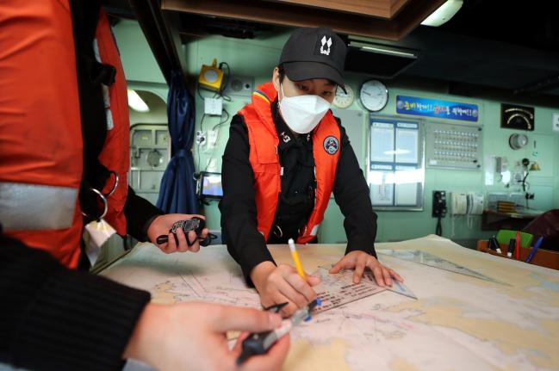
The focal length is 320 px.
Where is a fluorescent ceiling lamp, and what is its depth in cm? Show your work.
Location: (382, 49)
Endpoints: (349, 44), (416, 55)
Size in the image = √((416 - 349)² + (55 - 44)²) = 68 px
Physical size ≈ 40.6 cm
Distance = focal length × physical size / size in the image = 320 × 40.6 / 68 = 191.1 cm
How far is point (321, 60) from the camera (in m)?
0.95
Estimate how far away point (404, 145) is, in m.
2.57
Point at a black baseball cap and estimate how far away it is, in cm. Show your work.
Location: (314, 55)
Endpoints: (282, 50), (344, 60)
Size in the image = √((344 - 282)² + (60 - 50)²) = 63 px
Physical size ≈ 18.9 cm
Distance = focal length × physical size / size in the image = 320 × 18.9 / 63 = 96.0 cm
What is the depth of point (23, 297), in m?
0.36
